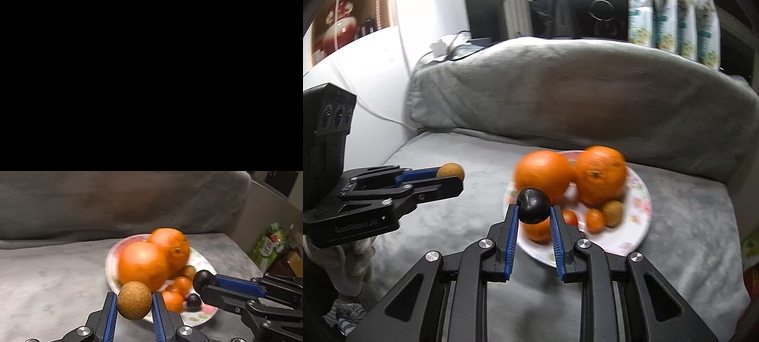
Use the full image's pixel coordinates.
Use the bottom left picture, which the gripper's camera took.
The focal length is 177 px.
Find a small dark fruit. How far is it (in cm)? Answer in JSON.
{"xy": [193, 300], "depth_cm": 21.8}
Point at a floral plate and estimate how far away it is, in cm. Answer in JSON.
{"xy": [207, 314], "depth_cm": 20.9}
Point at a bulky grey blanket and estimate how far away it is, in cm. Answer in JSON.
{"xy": [69, 176], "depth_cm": 21.5}
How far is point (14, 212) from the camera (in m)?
0.213
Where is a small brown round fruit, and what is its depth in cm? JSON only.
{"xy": [134, 300], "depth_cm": 10.8}
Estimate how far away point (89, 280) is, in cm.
24.2
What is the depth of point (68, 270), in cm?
24.6
